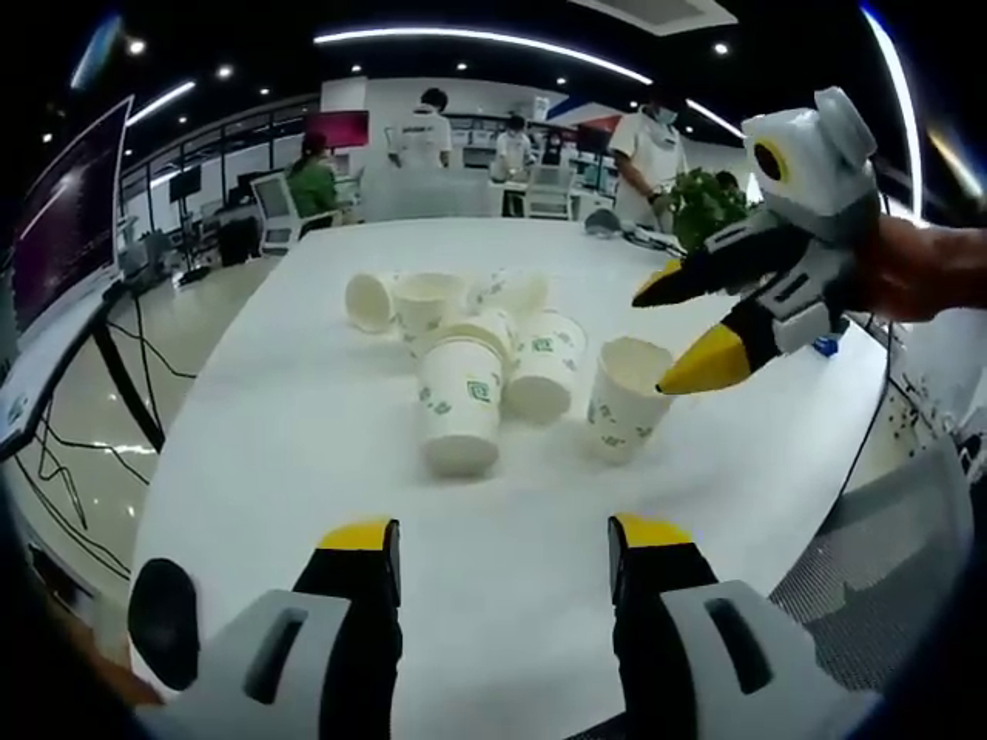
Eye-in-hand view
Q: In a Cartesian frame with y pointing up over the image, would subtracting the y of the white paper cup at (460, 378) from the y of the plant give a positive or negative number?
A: Positive.
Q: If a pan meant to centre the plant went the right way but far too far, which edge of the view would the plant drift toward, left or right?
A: Left.
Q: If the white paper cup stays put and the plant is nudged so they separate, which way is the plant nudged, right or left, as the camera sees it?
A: Right.
